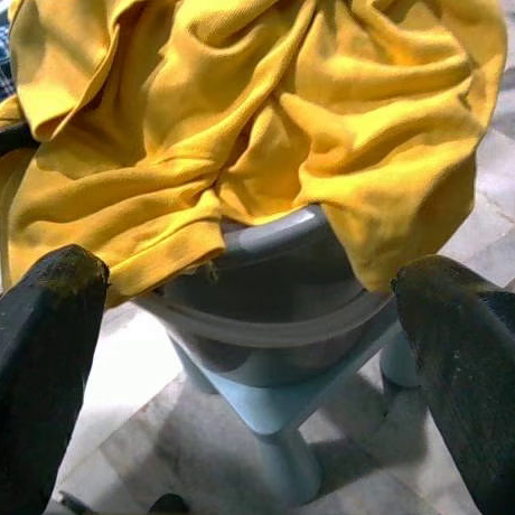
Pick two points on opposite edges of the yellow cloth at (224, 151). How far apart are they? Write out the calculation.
True size ≈ 24.2 cm
Edges: (17, 151), (473, 151)
Size in the image = 473 − 17 = 456 px
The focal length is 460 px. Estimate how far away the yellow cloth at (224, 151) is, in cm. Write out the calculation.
Depth = focal length × true size / size in the image = 460 × 24.2 / 456 = 24.4 cm
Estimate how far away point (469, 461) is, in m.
0.07
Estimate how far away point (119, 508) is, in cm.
71.4
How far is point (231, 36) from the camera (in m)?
0.23
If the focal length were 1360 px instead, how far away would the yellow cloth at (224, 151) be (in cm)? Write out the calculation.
Depth = focal length × true size / size in the image = 1360 × 24.2 / 456 = 72.2 cm
